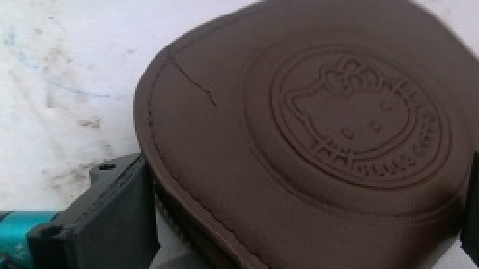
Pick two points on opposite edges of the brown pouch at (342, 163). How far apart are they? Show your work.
True size ~ 7.8 cm
Edge pixels: (203, 26), (437, 257)
Apparent size = sqrt((437 - 203)**2 + (257 - 26)**2) = 329 px
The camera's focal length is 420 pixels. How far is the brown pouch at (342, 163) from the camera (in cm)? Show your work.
Distance from the camera = focal length * true size / apparent size = 420 * 7.8 / 329 = 10.0 cm
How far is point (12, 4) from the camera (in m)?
0.14
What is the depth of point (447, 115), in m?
0.10
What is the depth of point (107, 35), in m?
0.14
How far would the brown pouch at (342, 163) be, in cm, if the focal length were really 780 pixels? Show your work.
Distance from the camera = focal length * true size / apparent size = 780 * 7.8 / 329 = 18.5 cm
